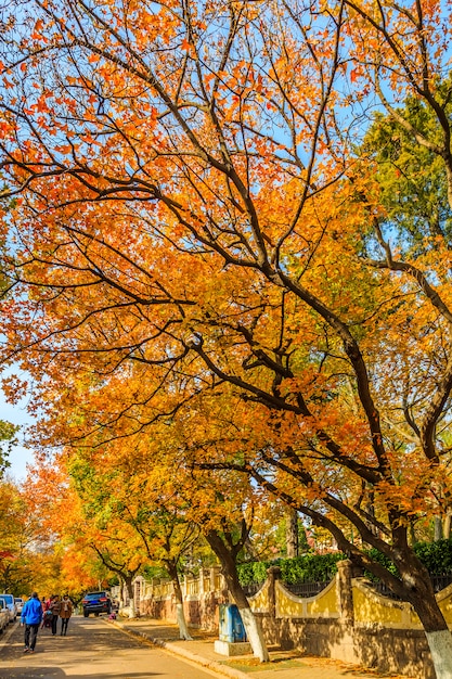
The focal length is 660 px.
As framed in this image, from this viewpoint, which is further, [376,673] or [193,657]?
[193,657]

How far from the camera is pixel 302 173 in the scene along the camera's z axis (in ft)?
32.4

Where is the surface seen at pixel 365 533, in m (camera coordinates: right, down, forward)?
(2.12, 2.93, 10.03)

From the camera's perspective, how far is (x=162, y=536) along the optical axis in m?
23.9

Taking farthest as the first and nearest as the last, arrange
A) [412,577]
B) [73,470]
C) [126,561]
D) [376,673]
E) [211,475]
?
[126,561] > [73,470] > [211,475] > [376,673] > [412,577]

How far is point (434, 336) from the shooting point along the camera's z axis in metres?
14.5

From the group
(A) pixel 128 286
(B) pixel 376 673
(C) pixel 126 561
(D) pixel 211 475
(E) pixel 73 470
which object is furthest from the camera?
(C) pixel 126 561

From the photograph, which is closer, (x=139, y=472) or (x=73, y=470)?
(x=139, y=472)

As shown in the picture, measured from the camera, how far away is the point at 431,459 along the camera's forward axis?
992cm

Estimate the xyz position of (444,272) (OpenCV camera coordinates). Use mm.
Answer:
(5494, -1673, 16594)

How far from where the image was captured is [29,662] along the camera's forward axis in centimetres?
1766

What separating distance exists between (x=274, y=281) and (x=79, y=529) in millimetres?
23924

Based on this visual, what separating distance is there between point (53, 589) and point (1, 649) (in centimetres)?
4885

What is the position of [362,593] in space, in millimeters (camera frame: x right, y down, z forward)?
(3077, 5726, 14898)

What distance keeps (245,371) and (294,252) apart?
280cm

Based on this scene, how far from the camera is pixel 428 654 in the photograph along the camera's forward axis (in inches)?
469

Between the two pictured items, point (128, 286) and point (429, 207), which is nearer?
point (128, 286)

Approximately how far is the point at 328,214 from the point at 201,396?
407 cm

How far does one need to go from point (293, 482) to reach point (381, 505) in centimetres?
348

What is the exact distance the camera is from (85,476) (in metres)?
22.7

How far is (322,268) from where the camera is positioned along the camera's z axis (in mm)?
11977

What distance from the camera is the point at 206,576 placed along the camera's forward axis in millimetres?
29344

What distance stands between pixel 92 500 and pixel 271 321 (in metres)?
13.0
